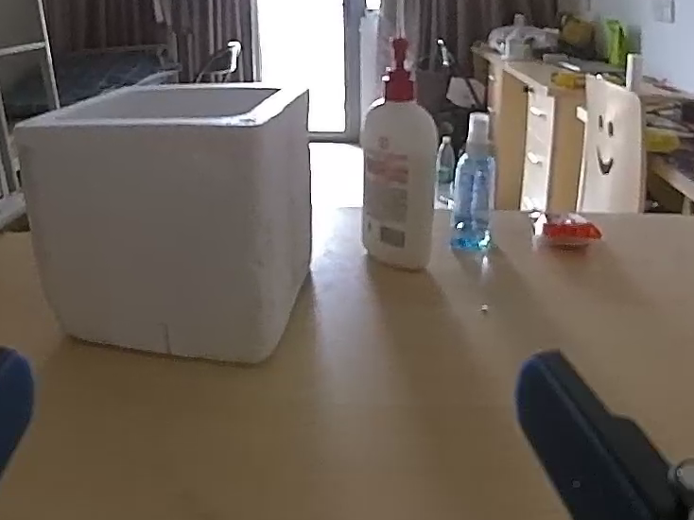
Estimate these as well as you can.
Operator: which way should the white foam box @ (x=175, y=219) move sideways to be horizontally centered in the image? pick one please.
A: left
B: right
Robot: B
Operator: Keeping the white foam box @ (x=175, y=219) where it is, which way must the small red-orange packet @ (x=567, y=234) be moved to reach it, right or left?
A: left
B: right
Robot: A
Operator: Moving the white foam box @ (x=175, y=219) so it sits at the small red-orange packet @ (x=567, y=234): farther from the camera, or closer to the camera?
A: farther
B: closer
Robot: A
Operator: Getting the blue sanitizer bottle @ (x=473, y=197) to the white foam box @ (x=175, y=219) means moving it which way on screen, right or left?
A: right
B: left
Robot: B
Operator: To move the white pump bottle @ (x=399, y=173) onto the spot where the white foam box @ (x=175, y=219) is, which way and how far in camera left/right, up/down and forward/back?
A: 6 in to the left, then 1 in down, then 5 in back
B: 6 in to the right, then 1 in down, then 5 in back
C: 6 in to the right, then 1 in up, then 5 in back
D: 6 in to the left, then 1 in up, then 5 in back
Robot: A
